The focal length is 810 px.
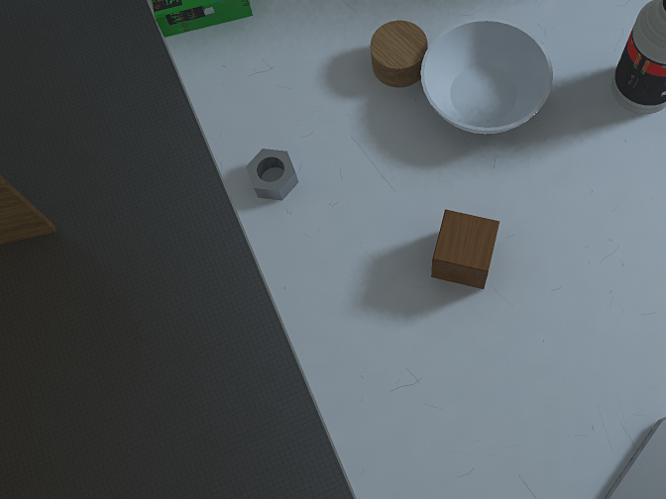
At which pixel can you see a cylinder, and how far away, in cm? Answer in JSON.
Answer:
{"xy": [398, 53], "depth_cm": 72.2}

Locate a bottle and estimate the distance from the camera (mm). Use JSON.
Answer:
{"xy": [659, 53], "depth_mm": 632}

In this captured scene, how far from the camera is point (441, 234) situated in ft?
2.108

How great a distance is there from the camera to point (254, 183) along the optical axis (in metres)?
0.702

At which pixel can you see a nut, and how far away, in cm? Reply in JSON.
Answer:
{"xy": [266, 163], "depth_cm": 71.8}

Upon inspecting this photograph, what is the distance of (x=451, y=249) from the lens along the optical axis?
637 mm

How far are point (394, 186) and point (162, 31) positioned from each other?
274 mm

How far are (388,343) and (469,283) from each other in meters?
0.082

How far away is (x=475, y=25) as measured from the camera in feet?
2.369

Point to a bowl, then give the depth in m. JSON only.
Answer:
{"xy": [487, 75], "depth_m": 0.737}

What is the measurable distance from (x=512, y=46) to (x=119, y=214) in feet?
3.958

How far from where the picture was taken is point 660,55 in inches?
24.92

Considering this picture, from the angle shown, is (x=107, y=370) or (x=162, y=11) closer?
(x=162, y=11)

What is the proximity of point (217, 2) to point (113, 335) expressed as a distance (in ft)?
3.417

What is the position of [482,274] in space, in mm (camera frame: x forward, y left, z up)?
(637, -118, -20)

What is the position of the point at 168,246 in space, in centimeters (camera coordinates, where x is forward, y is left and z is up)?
(171.9, 34.4, 0.7)

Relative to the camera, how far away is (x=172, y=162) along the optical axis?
1789mm

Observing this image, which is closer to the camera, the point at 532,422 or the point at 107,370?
the point at 532,422

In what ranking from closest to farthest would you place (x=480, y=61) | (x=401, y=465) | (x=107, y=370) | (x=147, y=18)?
(x=401, y=465), (x=480, y=61), (x=107, y=370), (x=147, y=18)

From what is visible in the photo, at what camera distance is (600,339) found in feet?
2.117

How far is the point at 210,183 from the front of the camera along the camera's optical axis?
1762 mm
